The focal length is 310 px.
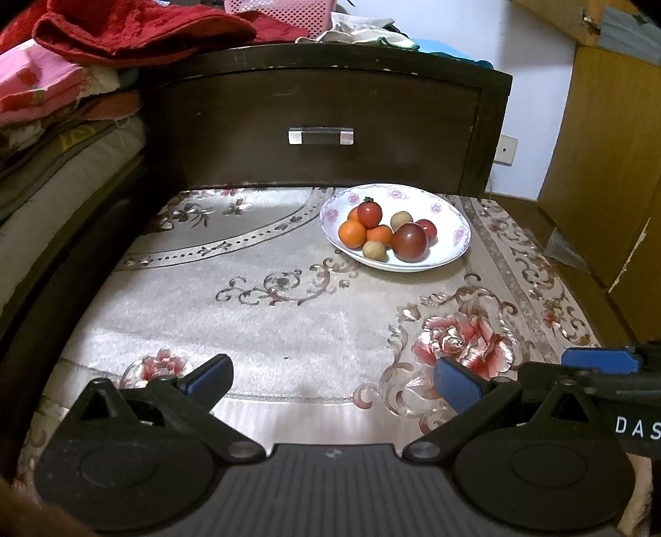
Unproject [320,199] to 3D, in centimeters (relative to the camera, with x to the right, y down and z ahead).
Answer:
(-1.7, -12.5, 43.2)

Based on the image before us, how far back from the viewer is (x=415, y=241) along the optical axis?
31.1cm

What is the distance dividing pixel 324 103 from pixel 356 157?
9.4 cm

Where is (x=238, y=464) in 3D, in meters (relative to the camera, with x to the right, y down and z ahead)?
(-0.020, 0.038, 0.056)

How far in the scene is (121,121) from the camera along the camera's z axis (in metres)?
0.313

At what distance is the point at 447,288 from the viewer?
31.2 cm

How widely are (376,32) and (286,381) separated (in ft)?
1.598

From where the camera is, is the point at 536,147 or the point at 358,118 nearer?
the point at 358,118

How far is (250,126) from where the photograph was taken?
1.260 feet

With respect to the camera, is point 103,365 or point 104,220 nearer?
point 103,365

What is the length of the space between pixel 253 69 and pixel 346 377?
0.386 meters

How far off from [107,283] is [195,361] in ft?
0.587

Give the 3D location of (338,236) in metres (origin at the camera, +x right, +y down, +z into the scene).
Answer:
(0.007, -0.057, 0.346)

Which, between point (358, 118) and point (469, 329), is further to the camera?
point (358, 118)

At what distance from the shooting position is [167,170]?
423mm

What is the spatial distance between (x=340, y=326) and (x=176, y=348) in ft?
0.500

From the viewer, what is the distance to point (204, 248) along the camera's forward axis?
0.354 meters

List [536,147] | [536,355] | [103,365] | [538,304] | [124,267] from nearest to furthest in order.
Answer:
[103,365] < [536,355] < [538,304] < [124,267] < [536,147]

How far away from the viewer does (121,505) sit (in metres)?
0.035

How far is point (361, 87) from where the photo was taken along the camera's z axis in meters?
0.346

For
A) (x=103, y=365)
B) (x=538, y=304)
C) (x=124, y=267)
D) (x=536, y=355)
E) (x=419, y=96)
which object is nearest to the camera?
(x=103, y=365)

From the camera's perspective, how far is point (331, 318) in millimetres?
284

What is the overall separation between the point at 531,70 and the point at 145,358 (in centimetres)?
105.2
